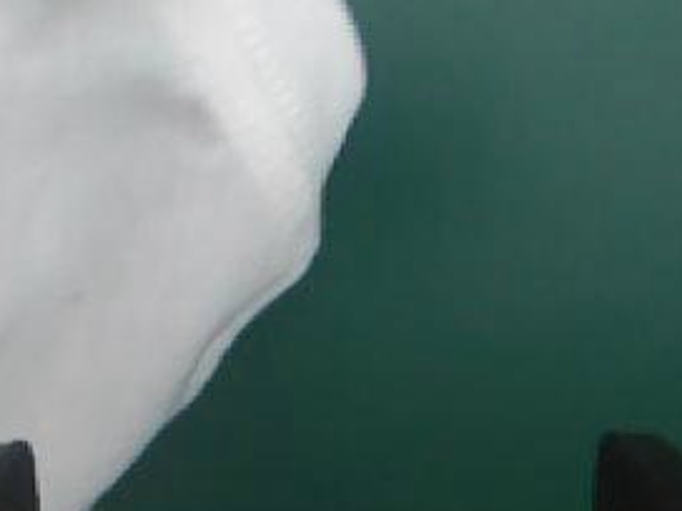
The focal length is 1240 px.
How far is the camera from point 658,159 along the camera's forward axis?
7.84 inches

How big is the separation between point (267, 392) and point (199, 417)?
12 millimetres

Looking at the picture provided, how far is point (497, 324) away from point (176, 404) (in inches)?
2.11

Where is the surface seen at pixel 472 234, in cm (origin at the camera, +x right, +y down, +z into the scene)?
(2.1, -0.3, 19.9)

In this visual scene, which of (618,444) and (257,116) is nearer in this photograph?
(618,444)

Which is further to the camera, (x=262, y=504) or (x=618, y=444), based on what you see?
(x=262, y=504)

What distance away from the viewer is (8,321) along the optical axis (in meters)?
0.191

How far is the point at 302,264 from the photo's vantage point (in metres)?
0.188

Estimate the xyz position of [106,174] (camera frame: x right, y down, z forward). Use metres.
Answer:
(-0.035, -0.012, 0.182)

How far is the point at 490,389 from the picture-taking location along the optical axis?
207mm

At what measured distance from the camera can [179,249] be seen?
18.4 centimetres

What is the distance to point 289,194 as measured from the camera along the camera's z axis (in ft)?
0.591

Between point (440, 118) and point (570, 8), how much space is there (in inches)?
1.02

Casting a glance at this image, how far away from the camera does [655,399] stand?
0.210 metres

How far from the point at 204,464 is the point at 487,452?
47mm

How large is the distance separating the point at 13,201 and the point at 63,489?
0.046 meters

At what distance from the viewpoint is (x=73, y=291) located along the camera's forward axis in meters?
0.188

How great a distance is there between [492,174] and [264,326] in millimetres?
44

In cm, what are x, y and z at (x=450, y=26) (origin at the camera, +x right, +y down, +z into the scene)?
(1.7, -3.5, 19.0)

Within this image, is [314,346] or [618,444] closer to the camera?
[618,444]

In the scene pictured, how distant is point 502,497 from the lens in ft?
0.696
